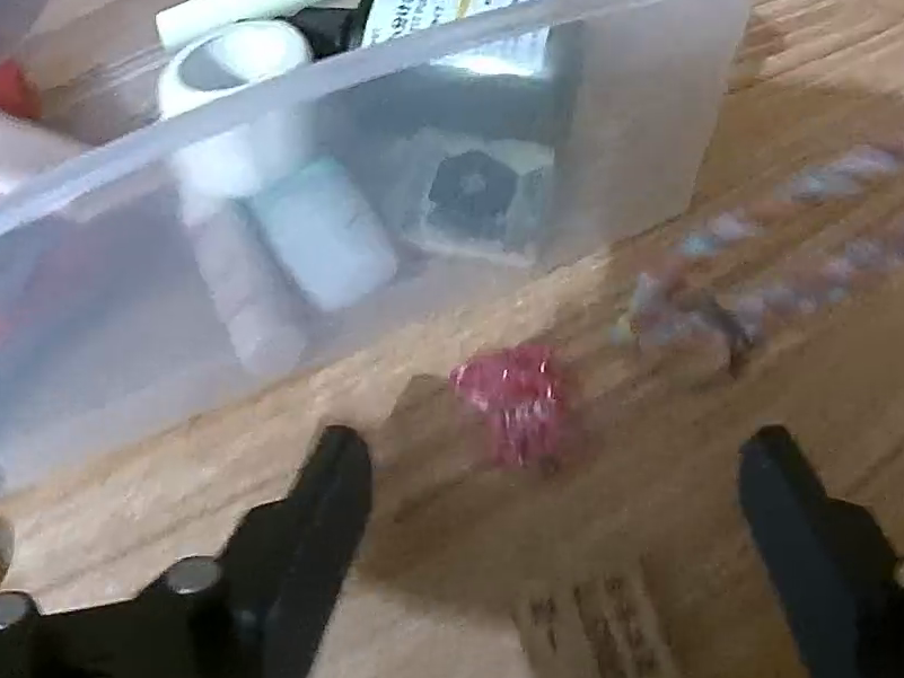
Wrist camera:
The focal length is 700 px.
which of the pink charm at (517, 408) and the small paper tag at (608, 674) does the camera see from farther away
The pink charm.
I'm wondering whether the pink charm at (517, 408) is less wide than 42 mm. Answer yes or no.
Yes.
The pink charm at (517, 408) to the small paper tag at (608, 674), how far? Answer in mm.
58 mm.
